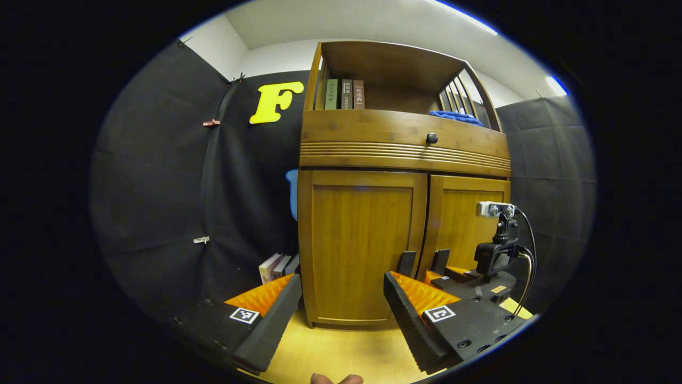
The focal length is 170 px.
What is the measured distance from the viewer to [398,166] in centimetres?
33.3

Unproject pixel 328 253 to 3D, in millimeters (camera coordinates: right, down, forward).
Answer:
(-26, 150, 363)

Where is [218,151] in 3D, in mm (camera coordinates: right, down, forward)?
(-674, -274, 747)

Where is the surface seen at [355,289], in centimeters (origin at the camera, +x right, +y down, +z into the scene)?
(3.8, 26.9, 36.5)

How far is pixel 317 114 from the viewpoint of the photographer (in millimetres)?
346

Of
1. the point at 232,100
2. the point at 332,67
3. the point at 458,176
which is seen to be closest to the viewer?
the point at 458,176

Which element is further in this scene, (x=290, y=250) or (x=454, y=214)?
(x=290, y=250)

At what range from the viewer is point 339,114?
0.342 meters

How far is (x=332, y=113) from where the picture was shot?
34.3cm

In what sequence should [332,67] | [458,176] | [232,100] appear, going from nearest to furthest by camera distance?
[458,176] < [332,67] < [232,100]

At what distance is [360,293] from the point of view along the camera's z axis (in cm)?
36.4

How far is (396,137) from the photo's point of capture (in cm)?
33.0

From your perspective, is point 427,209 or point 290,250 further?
point 290,250

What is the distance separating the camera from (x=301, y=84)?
77.0 cm

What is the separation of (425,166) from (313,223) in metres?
0.278

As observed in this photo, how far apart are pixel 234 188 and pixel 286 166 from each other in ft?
1.046

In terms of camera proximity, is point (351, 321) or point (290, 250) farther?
point (290, 250)

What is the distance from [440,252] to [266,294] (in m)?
0.357

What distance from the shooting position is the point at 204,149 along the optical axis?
69.4 centimetres

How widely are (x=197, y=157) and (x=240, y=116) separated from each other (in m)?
0.355

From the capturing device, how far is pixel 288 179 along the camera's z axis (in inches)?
30.78

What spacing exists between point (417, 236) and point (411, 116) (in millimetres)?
307

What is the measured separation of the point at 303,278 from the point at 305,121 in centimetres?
42.5
